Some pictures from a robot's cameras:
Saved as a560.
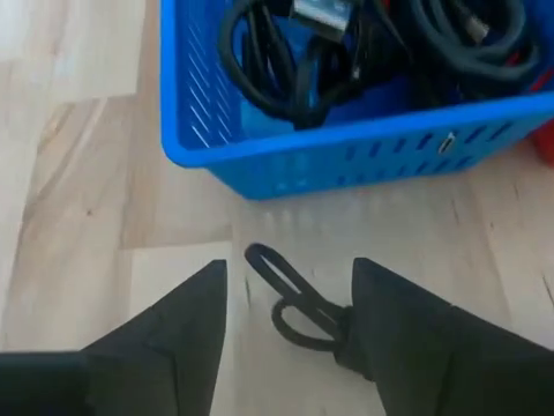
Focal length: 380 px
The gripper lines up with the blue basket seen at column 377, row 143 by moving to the right.
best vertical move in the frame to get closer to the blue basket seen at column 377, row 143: up
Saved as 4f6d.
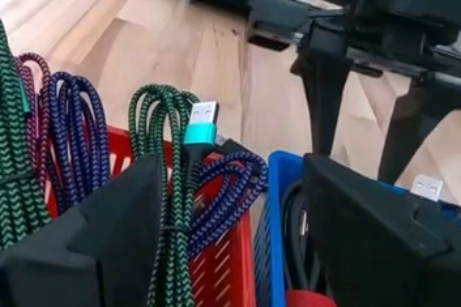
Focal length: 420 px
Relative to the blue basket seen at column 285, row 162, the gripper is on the left.
